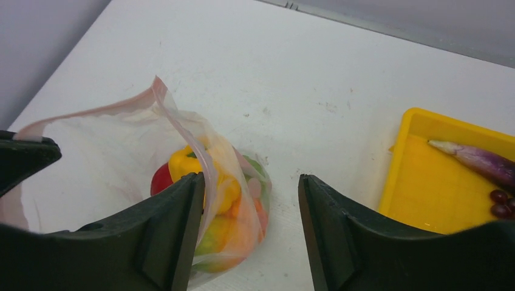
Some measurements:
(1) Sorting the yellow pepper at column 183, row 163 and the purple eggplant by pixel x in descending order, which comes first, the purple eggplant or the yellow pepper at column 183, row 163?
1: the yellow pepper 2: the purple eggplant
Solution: 2: the purple eggplant
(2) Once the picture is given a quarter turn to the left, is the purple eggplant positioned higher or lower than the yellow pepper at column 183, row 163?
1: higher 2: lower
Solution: 1: higher
